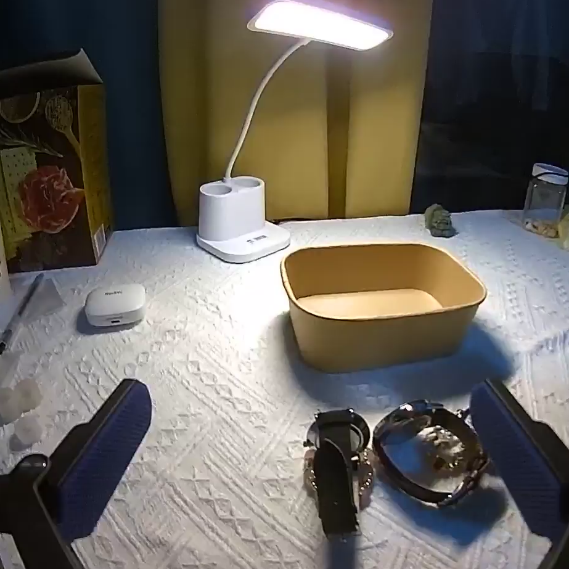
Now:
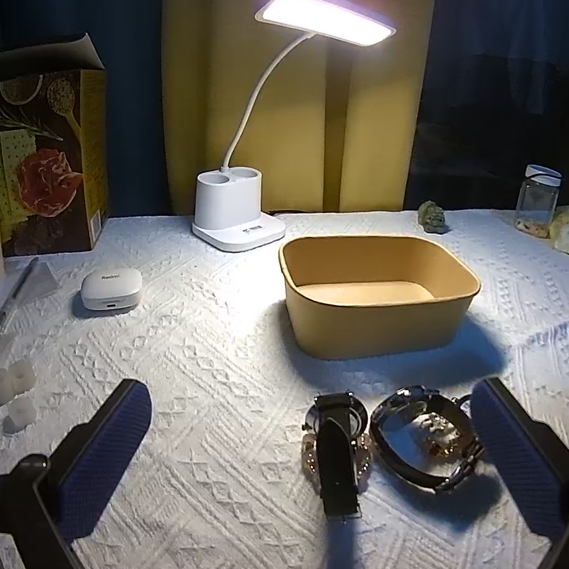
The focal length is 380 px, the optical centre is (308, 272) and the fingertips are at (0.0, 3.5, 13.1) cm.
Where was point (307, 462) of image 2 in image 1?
[309, 478]
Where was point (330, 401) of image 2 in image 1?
[331, 418]
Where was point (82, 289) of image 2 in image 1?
[87, 305]
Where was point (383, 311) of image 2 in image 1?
[386, 322]
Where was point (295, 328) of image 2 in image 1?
[299, 341]
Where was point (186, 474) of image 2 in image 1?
[189, 492]
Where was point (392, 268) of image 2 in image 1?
[398, 276]
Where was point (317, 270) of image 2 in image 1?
[320, 282]
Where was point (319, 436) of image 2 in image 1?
[318, 456]
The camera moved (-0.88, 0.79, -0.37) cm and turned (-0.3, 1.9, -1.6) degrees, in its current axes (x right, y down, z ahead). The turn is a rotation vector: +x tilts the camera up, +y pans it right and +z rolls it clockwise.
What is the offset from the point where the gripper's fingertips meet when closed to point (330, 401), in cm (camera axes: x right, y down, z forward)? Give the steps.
In image 1: (331, 418)
Lens distortion: small
Corrected for the turn = (331, 418) rotated by (0.3, -1.9, 1.6) degrees = (314, 416)
Disparity in x = 314 - 330 = -16 px
Pixels from centre = 314 - 308 = 6 px
Depth = (focal length * move right - pixels from centre * move ahead) / disparity = (380 * (-0.88) - 6 * (-0.37)) / (-16) = (-334.4 - (-2.22)) / (-16) = -332.18 / (-16) = 20.8 cm
Right of the camera ~ 1.2 cm
Down from the camera ~ 7.4 cm
From the fingertips = (right, down, depth) - fingertips = (1.2, 7.4, 20.8) - (0.0, 3.5, 13.1) = (1.2, 3.9, 7.7) cm
Between the fingers? no
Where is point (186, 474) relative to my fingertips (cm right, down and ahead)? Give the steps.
In image 1: (189, 492)
Lens distortion: too large to triangulate
Depth ~ 18.6 cm
Right of the camera ~ -7.0 cm
Down from the camera ~ 11.5 cm
From the fingertips = (right, down, depth) - fingertips = (-7.0, 11.5, 18.6) - (0.0, 3.5, 13.1) = (-7.0, 8.0, 5.5) cm
Between the fingers? no
